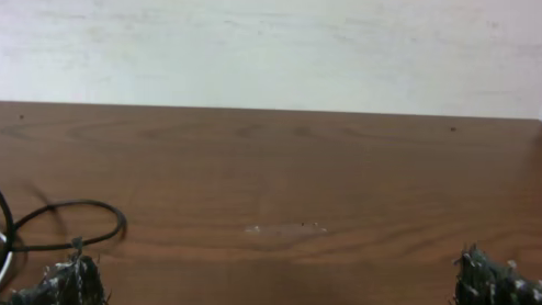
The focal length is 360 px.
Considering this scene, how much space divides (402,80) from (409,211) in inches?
11.34

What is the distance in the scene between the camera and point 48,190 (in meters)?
0.392

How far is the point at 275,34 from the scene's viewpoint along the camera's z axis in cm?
55.8

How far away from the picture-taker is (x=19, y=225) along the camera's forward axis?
0.342 meters

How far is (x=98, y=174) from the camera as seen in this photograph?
1.383 feet

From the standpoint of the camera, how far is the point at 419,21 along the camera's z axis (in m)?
0.559

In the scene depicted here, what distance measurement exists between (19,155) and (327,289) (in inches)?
16.32

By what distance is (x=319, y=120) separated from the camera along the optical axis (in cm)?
59.0

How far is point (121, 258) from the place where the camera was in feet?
1.029

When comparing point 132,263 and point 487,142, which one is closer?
point 132,263

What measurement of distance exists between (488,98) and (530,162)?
6.40 inches

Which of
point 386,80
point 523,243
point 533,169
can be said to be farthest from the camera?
point 386,80

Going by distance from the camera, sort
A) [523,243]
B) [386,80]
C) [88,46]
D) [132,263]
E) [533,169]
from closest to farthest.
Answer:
[132,263] < [523,243] < [533,169] < [88,46] < [386,80]

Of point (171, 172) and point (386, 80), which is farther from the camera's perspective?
point (386, 80)

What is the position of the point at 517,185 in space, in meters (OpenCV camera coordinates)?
(0.317, 0.043, 0.451)

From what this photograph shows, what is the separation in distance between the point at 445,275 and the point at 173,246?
25.0cm

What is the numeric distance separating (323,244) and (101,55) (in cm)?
45.0

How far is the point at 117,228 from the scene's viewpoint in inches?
13.54

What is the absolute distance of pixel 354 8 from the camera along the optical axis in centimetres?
54.4

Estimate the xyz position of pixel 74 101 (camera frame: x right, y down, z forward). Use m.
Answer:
(-0.326, -0.084, 0.590)

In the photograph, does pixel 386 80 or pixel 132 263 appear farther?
pixel 386 80

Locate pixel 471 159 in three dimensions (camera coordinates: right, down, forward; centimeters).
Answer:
(28.6, 1.0, 50.5)

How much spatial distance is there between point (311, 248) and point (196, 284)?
0.361 feet
